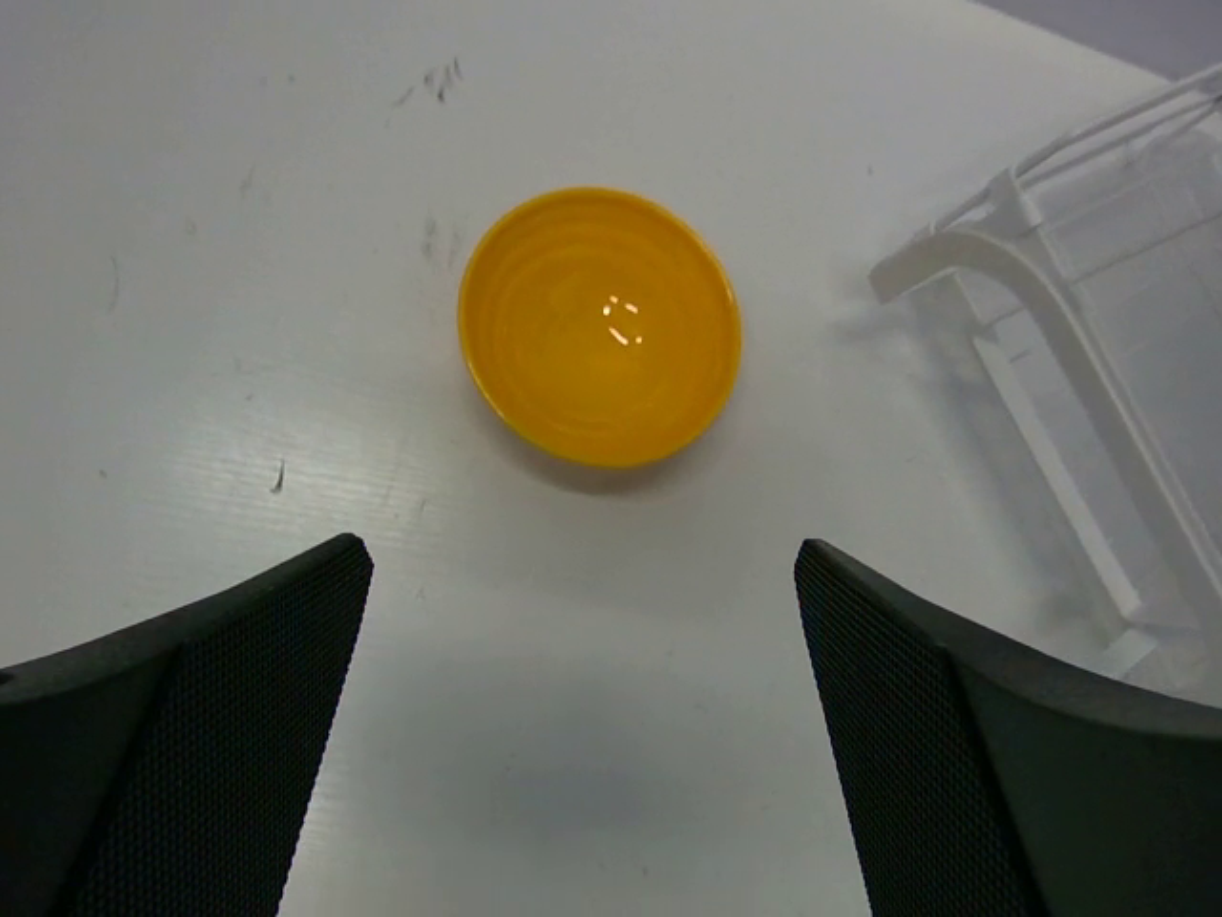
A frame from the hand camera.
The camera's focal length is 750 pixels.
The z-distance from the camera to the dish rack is 46 centimetres.
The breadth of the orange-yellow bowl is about 13 centimetres.
